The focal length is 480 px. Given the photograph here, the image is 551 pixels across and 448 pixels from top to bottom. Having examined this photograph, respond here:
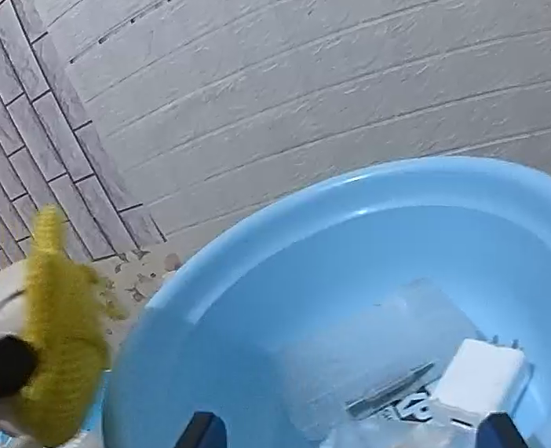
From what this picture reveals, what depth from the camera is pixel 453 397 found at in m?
0.213

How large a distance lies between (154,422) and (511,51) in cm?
63.3

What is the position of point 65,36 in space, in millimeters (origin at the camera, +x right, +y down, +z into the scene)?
(-378, -337, 753)

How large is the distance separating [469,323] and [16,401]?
0.751 ft

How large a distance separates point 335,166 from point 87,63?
1.545 feet

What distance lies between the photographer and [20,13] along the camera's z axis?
2.437 feet

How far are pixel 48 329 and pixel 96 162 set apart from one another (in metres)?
0.794

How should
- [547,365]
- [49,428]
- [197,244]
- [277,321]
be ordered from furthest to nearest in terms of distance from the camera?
[197,244] > [277,321] > [547,365] > [49,428]

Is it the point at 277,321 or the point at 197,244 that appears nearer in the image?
the point at 277,321

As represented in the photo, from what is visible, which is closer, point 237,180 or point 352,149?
point 352,149

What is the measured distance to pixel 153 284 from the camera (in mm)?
1033

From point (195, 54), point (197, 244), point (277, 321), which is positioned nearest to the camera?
point (277, 321)

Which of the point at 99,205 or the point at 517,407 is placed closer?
the point at 517,407

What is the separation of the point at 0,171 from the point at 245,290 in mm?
913

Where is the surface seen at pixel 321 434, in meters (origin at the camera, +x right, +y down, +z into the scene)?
(0.024, 0.119, 0.256)

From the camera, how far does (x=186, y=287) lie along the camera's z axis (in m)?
0.297

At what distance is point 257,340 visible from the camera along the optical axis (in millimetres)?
308

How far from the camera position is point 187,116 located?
0.788m

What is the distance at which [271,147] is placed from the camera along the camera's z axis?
780 millimetres

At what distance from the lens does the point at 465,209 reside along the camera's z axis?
0.886 feet

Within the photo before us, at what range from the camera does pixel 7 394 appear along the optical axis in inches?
5.59

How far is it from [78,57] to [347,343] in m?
0.729

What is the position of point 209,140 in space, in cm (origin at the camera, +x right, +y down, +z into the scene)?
(-11.2, -14.1, 80.1)
